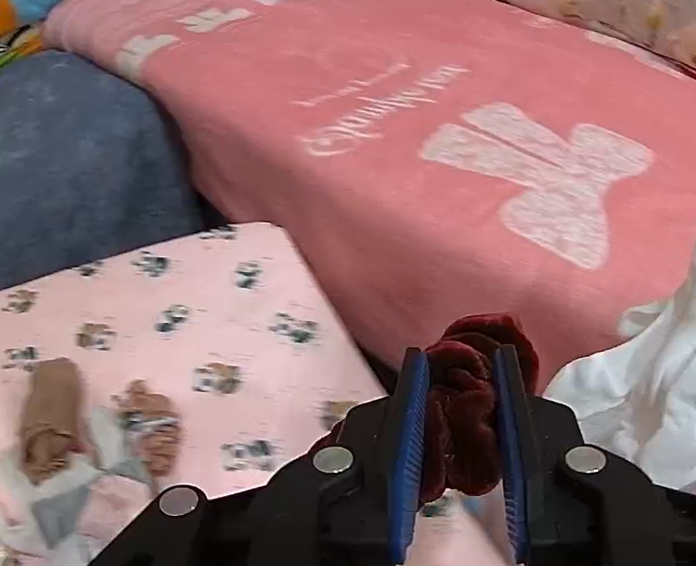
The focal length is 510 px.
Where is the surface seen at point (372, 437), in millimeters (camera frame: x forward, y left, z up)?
(93, -4, -29)

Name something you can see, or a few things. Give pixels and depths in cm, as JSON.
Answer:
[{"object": "beige sock", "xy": [50, 419], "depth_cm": 30.5}, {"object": "brown scrunchie", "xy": [154, 419], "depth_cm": 33.5}, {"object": "dark red velvet scrunchie", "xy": [466, 419], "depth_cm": 12.8}]

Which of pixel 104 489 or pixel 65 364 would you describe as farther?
pixel 65 364

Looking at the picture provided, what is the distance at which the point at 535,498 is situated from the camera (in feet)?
0.230

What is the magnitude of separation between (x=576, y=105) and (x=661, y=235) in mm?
253

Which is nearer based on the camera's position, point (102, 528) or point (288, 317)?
point (102, 528)

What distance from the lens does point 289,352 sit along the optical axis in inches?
15.58

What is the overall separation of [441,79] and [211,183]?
338mm

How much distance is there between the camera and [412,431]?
0.093 m

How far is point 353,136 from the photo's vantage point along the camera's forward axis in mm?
515

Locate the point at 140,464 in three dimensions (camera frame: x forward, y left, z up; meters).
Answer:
(0.300, 0.139, -0.117)

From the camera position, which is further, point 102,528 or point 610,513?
point 102,528

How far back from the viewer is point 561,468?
0.241ft

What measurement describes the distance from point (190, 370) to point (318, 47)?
48.9 centimetres

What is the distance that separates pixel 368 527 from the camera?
0.074 m

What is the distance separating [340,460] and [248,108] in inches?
21.10

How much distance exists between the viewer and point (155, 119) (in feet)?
2.216

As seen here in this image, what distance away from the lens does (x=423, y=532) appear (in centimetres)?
30.3
